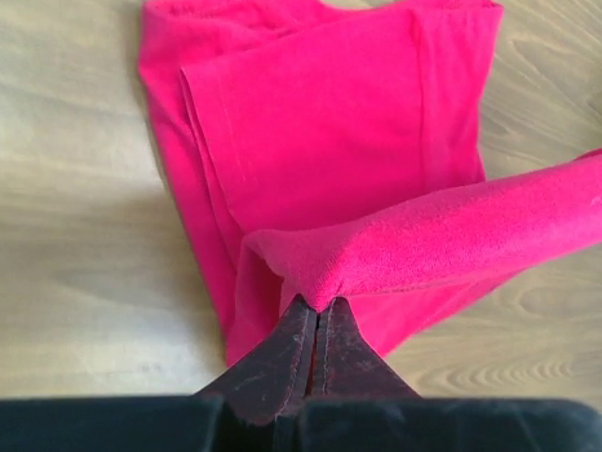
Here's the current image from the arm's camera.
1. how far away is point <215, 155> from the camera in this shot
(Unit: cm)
~26.6 centimetres
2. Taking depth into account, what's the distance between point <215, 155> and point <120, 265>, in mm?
~72 millimetres
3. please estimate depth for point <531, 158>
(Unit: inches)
~17.0 inches
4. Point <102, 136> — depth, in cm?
~24.3 centimetres
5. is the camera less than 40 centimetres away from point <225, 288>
yes
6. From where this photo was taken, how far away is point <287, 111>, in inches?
~11.3 inches
